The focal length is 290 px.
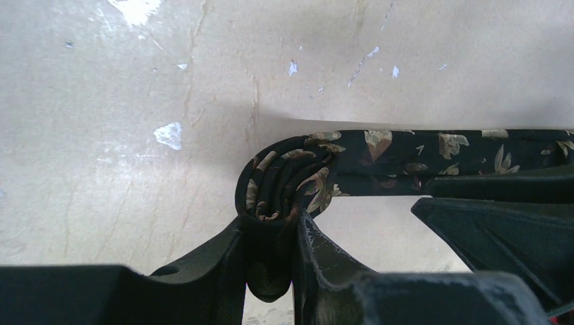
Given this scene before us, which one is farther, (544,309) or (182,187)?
(182,187)

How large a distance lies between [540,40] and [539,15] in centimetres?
1.8

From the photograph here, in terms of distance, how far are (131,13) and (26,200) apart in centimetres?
12.6

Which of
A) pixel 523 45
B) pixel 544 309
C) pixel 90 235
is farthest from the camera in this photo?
pixel 523 45

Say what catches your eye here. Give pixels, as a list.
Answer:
- tie (420, 152)

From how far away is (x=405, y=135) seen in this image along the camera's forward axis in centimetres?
20.8

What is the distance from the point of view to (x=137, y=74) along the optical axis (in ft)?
0.522

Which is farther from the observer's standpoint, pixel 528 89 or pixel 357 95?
pixel 528 89

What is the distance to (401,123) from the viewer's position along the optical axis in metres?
0.211

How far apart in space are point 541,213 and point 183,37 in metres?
0.202

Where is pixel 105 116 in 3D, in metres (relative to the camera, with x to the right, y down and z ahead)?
(-0.106, -0.028, 0.164)

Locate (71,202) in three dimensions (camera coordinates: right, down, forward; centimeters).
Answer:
(-13.6, 2.3, 17.7)

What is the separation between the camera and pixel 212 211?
20.3 centimetres

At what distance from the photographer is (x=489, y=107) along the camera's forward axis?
224 millimetres

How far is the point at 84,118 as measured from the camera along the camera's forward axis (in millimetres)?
161

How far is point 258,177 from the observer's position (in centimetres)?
15.6

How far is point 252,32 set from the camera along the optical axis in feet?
0.541

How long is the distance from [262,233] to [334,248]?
4.1cm
